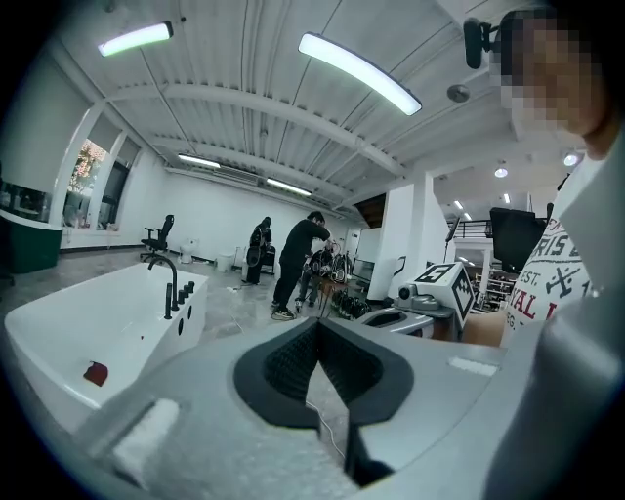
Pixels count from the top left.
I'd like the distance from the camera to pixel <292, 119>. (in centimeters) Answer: about 157.7 cm
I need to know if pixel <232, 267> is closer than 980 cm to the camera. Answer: yes
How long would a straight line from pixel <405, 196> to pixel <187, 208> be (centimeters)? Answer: about 591.9 cm
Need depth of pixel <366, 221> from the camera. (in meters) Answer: about 4.257 m
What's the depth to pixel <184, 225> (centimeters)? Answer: about 362.7 cm
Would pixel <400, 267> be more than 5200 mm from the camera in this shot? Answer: no
